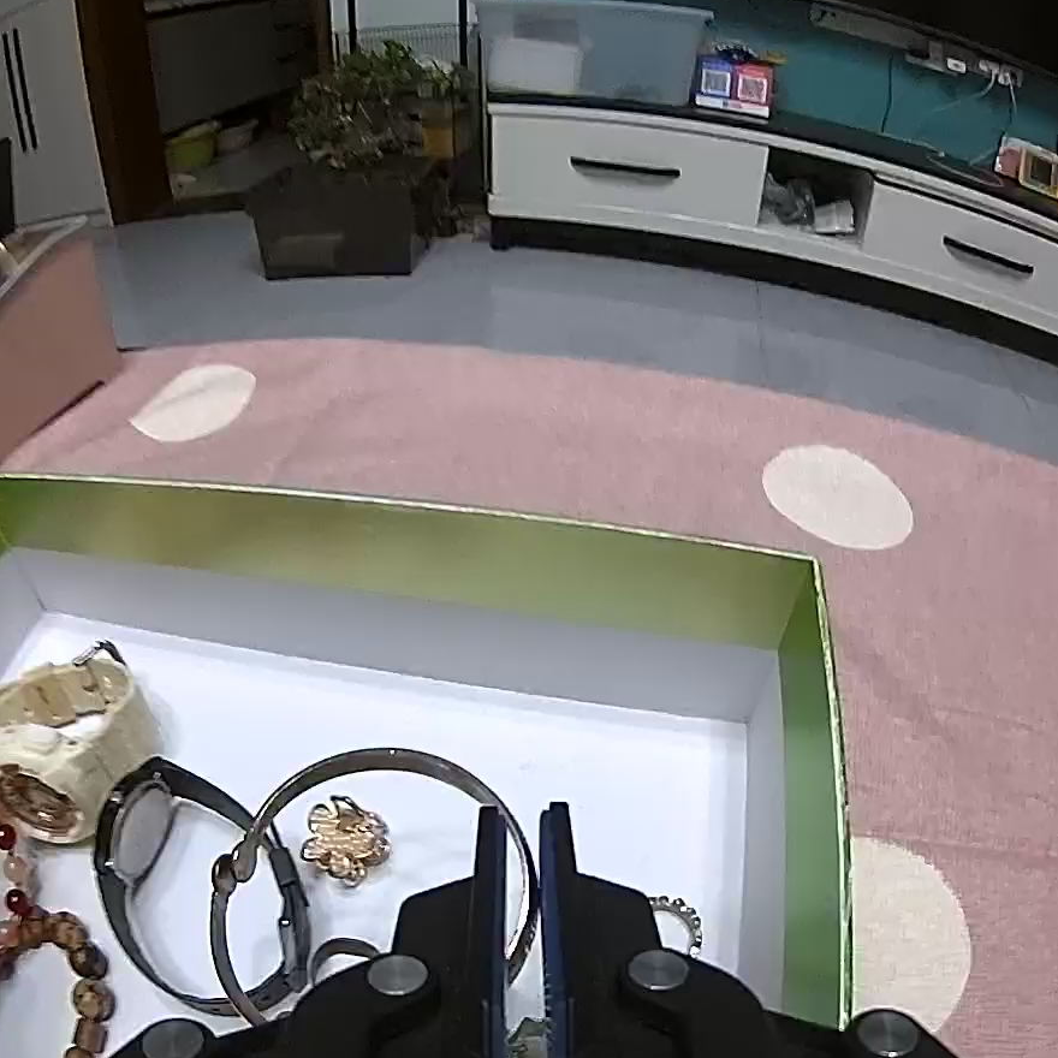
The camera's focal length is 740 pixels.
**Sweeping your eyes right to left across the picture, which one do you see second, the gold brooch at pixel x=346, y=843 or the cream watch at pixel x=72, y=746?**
the cream watch

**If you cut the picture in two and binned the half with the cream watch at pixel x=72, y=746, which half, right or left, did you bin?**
left

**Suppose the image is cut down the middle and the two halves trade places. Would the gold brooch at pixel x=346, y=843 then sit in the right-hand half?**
yes

